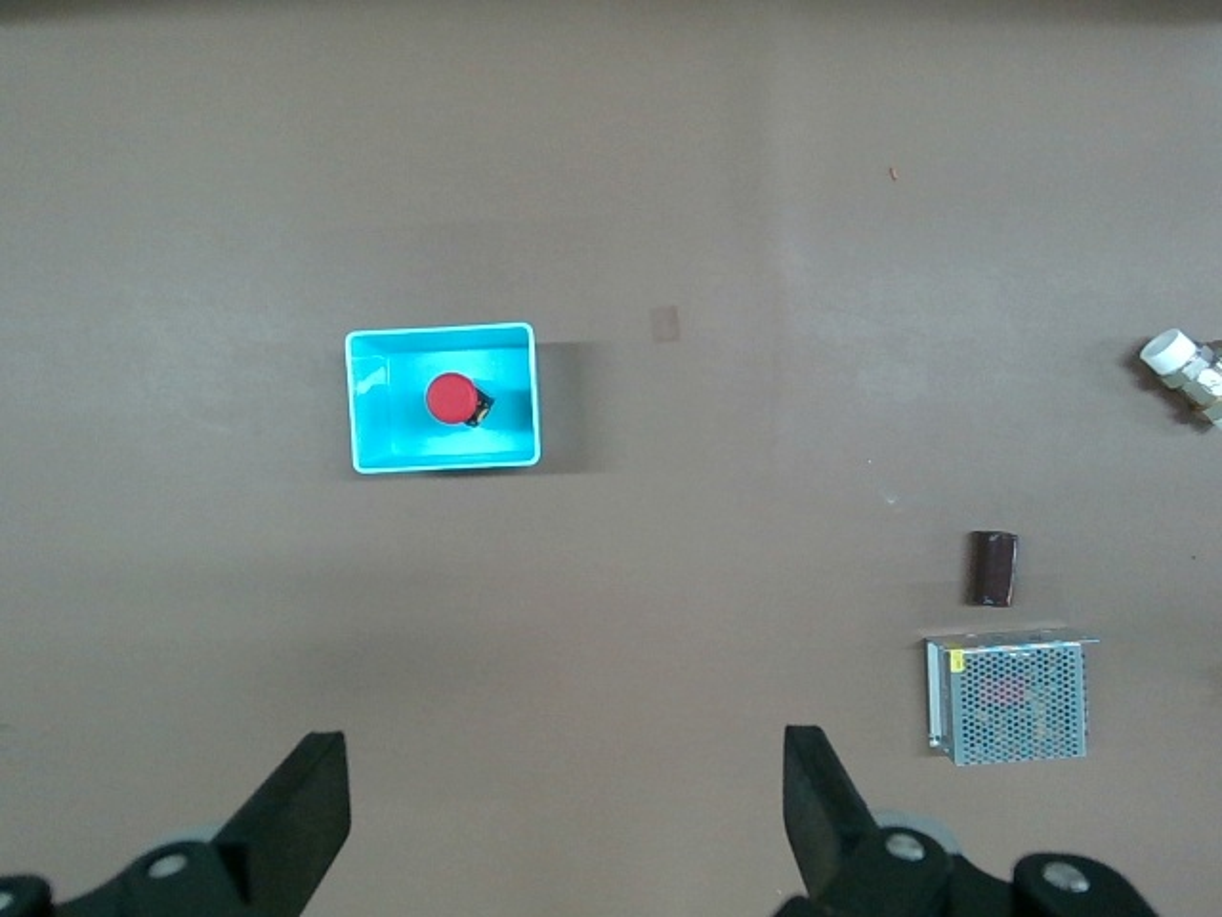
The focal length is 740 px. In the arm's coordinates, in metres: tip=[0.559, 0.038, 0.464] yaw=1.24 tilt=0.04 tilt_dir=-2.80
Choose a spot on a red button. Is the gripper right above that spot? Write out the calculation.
Red button: pixel (451, 400)
Where the gripper would land: (619, 506)
Offset right in the image ≈ -0.122 m
Offset up in the image ≈ 0.090 m
Image right, in the arm's axes = (cos(yaw), sin(yaw)) = (cos(1.24), sin(1.24)) = (0.325, 0.946)
Image up, in the arm's axes = (-sin(yaw), cos(yaw)) = (-0.946, 0.325)
Move = offset right * image right + offset up * image up = -0.122 * (0.325, 0.946) + 0.090 * (-0.946, 0.325) = (-0.125, -0.086) m
New position = tip + move = (0.559, 0.038) + (-0.125, -0.086) = (0.434, -0.048) m
Distance to move = sqrt((-0.125)^2 + (-0.086)^2) = 0.152 m
Lined up (within 0.02 m)? 0.152 >= 0.02, so no
